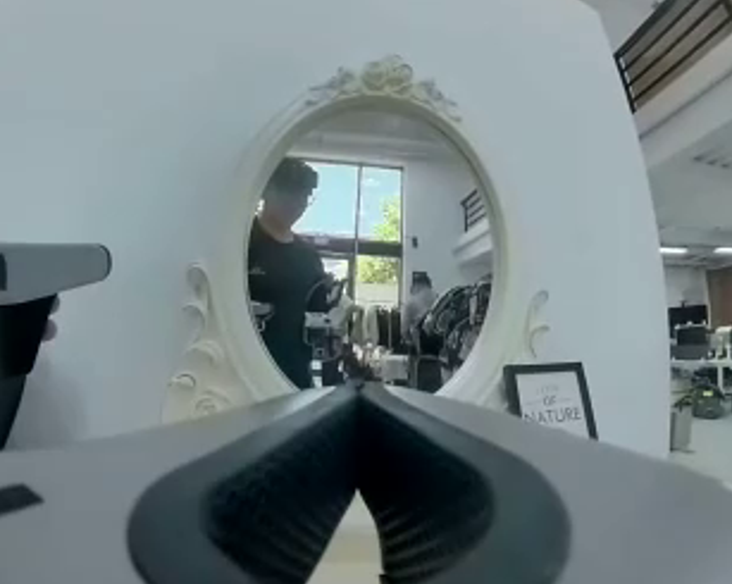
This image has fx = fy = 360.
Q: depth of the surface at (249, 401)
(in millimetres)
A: approximately 561 mm
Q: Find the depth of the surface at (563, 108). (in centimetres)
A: approximately 71.1 cm
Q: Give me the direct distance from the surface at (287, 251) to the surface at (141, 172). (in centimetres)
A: approximately 33.0 cm
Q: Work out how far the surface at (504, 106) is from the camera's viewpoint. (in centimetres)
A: approximately 69.1 cm
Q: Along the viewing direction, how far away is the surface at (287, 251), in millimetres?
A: approximately 624 mm
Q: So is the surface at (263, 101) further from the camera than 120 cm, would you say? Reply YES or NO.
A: NO
